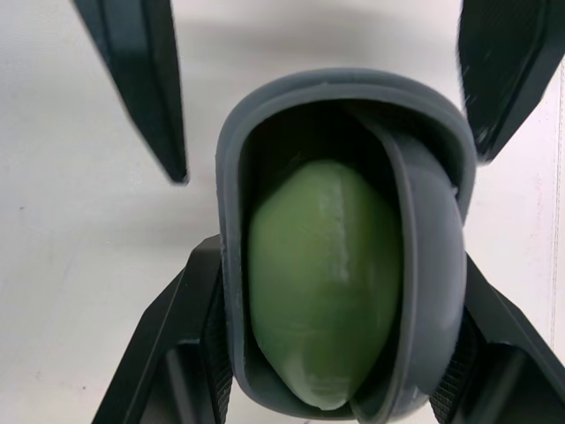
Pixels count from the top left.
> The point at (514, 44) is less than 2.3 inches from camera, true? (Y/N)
N.
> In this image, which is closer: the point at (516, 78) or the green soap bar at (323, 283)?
The closer one is the green soap bar at (323, 283).
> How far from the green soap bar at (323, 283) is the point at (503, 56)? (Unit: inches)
Looks like 2.6 inches.
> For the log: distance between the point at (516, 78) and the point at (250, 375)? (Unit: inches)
I get 3.3 inches.
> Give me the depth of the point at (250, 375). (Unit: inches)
About 2.6 inches.
